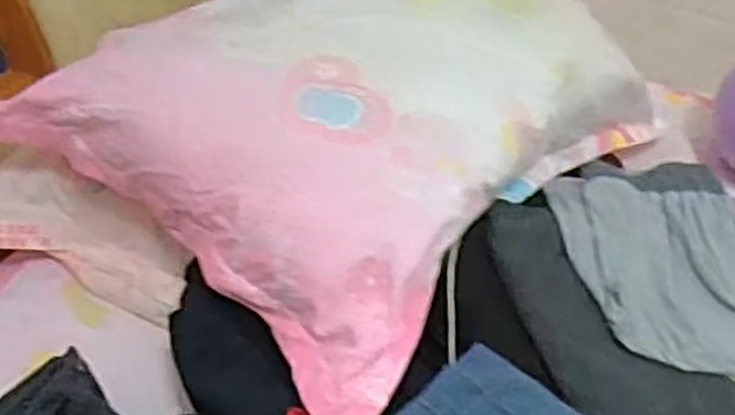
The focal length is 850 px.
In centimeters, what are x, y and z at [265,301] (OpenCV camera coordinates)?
(-8.6, 7.9, 71.2)

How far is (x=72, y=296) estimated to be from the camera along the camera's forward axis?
3.000 feet

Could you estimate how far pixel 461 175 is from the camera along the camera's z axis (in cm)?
74.3

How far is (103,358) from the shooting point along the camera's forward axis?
2.887 ft

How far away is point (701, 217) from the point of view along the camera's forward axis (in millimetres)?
837

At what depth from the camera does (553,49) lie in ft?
2.861

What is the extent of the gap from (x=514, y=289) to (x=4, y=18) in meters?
0.716

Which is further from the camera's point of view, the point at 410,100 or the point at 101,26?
the point at 101,26

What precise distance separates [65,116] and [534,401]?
48.3 cm

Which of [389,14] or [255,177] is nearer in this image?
[255,177]

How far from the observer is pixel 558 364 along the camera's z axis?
2.257 ft

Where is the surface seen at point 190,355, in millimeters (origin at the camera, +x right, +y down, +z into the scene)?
(-157, 132, 752)

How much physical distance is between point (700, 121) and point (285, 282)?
81.6 centimetres

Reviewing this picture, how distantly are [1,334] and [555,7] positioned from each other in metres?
0.687

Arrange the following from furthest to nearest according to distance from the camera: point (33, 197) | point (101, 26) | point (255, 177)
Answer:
point (101, 26) > point (33, 197) > point (255, 177)

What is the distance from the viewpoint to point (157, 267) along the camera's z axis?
876 mm

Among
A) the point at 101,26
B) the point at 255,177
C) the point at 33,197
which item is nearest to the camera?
the point at 255,177

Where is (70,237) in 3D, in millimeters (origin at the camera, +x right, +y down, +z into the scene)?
(-324, 33, 911)

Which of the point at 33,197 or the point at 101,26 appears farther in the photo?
the point at 101,26

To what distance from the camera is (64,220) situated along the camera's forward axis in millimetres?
906

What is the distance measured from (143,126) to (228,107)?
7.6 cm

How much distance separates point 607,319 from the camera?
0.715 m
